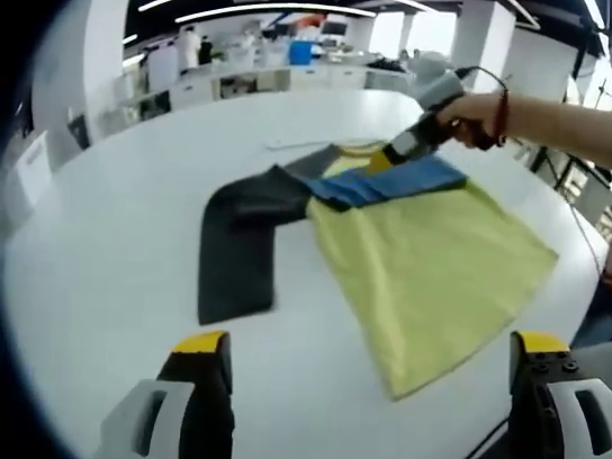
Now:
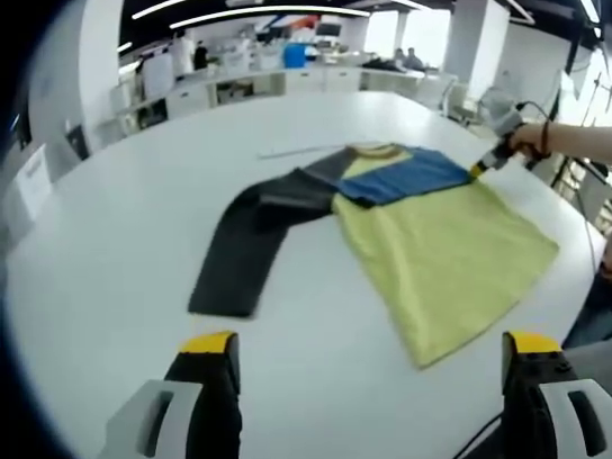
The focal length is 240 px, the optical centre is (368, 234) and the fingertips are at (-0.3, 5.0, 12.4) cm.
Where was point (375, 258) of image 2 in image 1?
[349, 269]
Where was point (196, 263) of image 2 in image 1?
[190, 259]
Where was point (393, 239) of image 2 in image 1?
[371, 246]
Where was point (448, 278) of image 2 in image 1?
[433, 291]
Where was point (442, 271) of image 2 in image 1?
[426, 284]
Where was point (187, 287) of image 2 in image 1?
[180, 285]
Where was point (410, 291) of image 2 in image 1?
[387, 308]
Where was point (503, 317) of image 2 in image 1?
[494, 339]
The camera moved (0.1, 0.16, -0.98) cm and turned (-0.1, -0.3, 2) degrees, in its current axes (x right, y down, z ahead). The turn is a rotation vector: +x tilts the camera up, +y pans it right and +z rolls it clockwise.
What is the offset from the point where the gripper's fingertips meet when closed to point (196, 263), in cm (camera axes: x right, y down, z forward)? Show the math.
Match in image 1: (190, 259)
Lens distortion: too large to triangulate
Estimated depth ≈ 24.1 cm
Right of the camera ≈ -21.6 cm
Down from the camera ≈ 3.6 cm
From the fingertips = (right, down, depth) - fingertips = (-21.6, 3.6, 24.1) - (-0.3, 5.0, 12.4) = (-21.3, -1.4, 11.7) cm
Between the fingers? no
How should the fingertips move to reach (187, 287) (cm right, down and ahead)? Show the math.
Match in image 1: (180, 285)
Lens distortion: too large to triangulate
Estimated depth ≈ 21.5 cm
Right of the camera ≈ -21.2 cm
Down from the camera ≈ 6.1 cm
From the fingertips = (right, down, depth) - fingertips = (-21.2, 6.1, 21.5) - (-0.3, 5.0, 12.4) = (-20.9, 1.1, 9.1) cm
Between the fingers? no
